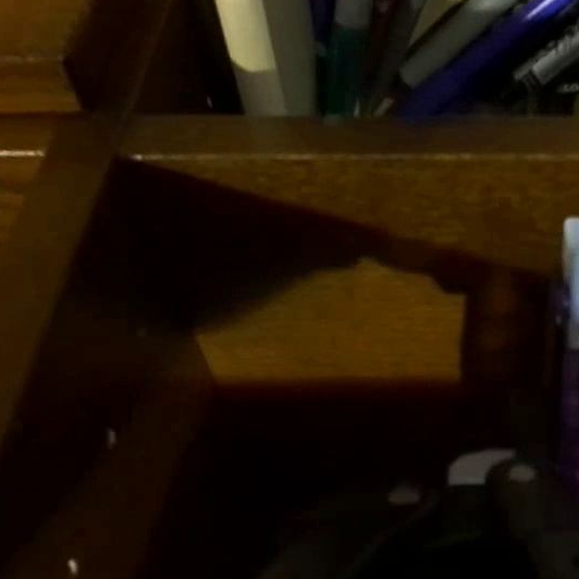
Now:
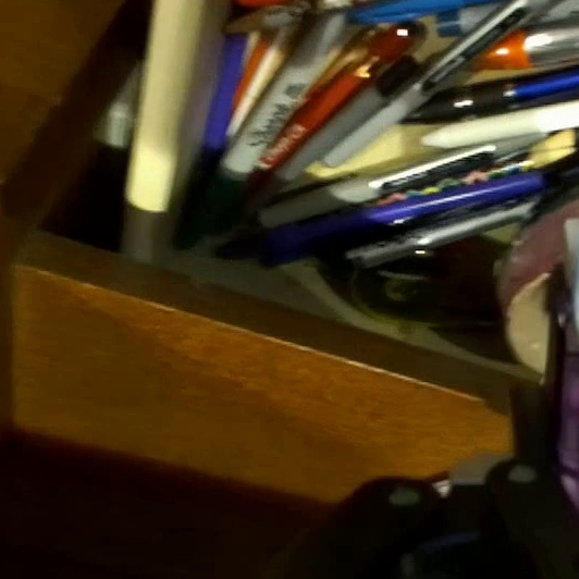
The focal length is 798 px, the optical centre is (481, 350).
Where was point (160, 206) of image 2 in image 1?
[269, 61]
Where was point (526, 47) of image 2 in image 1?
out of view
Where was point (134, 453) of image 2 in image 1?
[344, 377]
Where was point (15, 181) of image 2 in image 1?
[89, 60]
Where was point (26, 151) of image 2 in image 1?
[90, 22]
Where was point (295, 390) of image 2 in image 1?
[496, 227]
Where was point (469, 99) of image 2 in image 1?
out of view
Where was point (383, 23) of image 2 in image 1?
out of view
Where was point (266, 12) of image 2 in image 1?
out of view
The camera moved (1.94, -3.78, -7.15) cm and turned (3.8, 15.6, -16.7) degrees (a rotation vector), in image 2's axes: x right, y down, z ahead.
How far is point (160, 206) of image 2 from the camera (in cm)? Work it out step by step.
Match in image 1: (269, 61)
Lens distortion: small
Corrected for the turn = (269, 61) rotated by (-3.8, -15.6, 16.7) degrees = (121, 8)
Parallax in y = 8 - 206 = -198 px
Pixels from centre = 8 - 350 = -342 px
Depth = (focal length * move down - pixels from centre * move ahead) / parallax = (798 * (-3.78) - (-342) * (-7.15)) / (-198) = (-3016.44 - 2445.3) / (-198) = -5461.74 / (-198) = 27.6 cm
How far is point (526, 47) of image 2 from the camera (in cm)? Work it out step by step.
Match in image 1: out of view, so can't triangulate
Estimated depth ~ 28.8 cm
